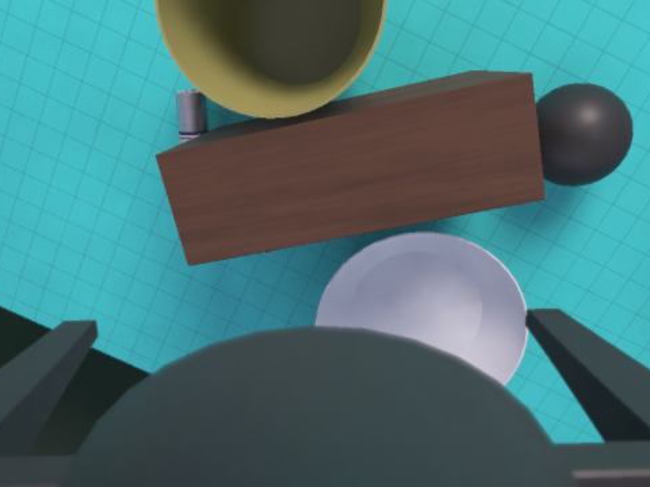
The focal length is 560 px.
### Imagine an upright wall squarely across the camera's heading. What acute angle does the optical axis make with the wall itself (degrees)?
18

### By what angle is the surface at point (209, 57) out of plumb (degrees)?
5

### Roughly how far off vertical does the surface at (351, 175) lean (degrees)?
90

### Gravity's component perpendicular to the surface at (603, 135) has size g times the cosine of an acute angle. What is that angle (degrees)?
10

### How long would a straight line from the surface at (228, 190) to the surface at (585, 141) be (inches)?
7

